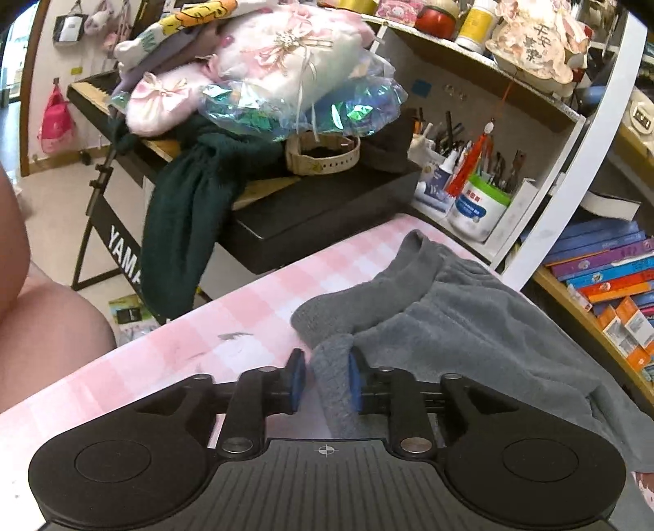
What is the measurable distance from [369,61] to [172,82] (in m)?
0.240

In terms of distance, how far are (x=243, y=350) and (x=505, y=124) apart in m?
0.727

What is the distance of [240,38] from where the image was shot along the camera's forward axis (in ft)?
0.792

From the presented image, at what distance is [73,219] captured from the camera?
1.204 metres

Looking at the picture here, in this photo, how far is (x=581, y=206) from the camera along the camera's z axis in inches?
13.62

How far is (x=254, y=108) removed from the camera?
23.2 cm

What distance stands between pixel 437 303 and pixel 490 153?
19.47 inches

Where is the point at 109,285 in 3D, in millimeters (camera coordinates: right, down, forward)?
(-892, 18, 1012)

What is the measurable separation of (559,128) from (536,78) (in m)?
0.211

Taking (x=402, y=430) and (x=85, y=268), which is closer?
(x=402, y=430)

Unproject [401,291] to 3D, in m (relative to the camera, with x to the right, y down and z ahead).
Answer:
(0.055, 0.008, 0.223)

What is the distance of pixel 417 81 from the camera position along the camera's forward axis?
63.4 centimetres

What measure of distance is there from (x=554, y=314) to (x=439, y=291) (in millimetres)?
376

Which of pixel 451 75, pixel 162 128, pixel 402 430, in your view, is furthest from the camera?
pixel 451 75

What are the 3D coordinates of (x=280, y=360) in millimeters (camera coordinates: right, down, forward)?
(-27, 45, 168)

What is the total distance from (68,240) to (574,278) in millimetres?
1870

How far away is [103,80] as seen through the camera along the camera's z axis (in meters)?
0.509

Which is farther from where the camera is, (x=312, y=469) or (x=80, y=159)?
(x=80, y=159)

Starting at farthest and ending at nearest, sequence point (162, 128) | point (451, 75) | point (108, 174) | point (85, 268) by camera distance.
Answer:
point (85, 268), point (108, 174), point (451, 75), point (162, 128)

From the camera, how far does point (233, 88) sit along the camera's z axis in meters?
0.234

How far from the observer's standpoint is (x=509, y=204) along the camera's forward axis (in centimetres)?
44.7

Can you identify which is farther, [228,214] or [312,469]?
[228,214]

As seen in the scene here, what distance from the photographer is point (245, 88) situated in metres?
0.235
